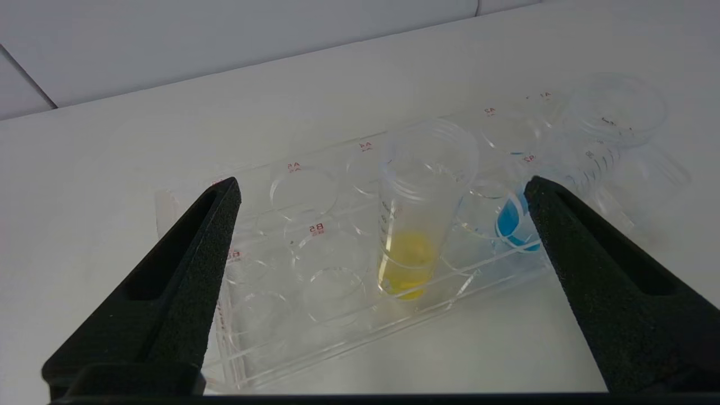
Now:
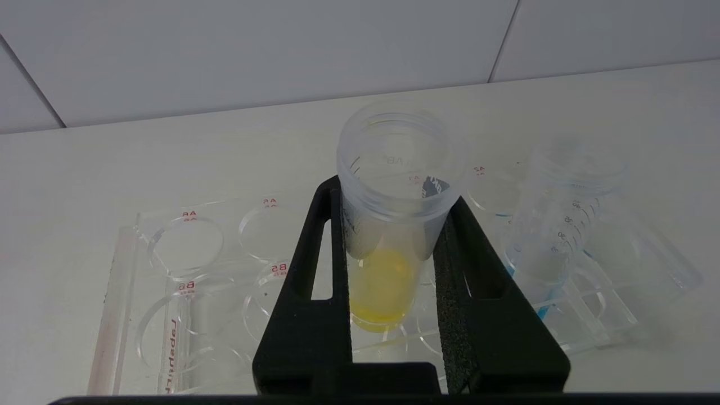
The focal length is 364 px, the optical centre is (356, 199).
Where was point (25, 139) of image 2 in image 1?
[22, 125]
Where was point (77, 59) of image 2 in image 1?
[62, 34]
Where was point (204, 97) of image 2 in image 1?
[196, 62]
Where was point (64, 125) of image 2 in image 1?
[56, 105]
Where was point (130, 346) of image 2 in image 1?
hidden
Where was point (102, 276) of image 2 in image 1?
[135, 246]
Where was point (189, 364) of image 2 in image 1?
[236, 312]
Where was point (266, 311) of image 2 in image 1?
[298, 258]
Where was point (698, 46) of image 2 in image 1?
out of view
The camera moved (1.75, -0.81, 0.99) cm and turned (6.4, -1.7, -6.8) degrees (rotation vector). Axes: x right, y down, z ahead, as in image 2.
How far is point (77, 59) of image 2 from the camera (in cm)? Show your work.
Same point in image 1: (62, 34)
Lens distortion: small
With the camera's turn undone = (62, 34) rotated by (-6.4, 1.7, 6.8) degrees = (110, 54)
Parallax in x = 110 - 77 = 33 px
Pixels from centre = 110 - 356 = -246 px
Depth = (focal length * move right - pixels from centre * move ahead) / parallax = (364 * 1.75 - (-246) * 0.99) / 33 = (637 - (-243.54)) / 33 = 880.54 / 33 = 26.7 cm
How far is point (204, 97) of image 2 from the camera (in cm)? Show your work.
Same point in image 1: (196, 62)
Lens distortion: small
With the camera's turn undone = (196, 62) rotated by (-6.4, 1.7, 6.8) degrees = (228, 92)
Parallax in x = 228 - 204 = 24 px
Pixels from centre = 228 - 356 = -128 px
Depth = (focal length * move right - pixels from centre * move ahead) / parallax = (364 * 1.75 - (-128) * 0.99) / 24 = (637 - (-126.72)) / 24 = 763.72 / 24 = 31.8 cm
